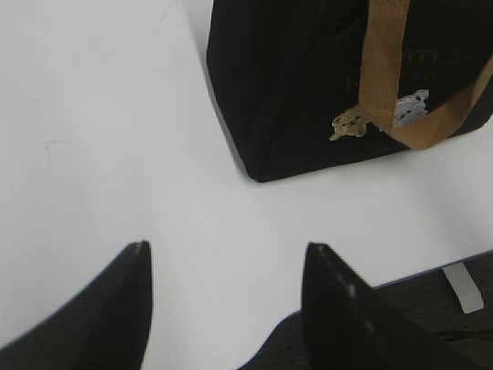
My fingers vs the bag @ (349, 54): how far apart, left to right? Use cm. About 7.6 cm right, I think.
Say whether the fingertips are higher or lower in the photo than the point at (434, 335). The fingertips are higher in the photo.
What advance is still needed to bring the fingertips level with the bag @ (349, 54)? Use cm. 18.3 cm.
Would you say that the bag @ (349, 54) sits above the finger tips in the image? Yes.
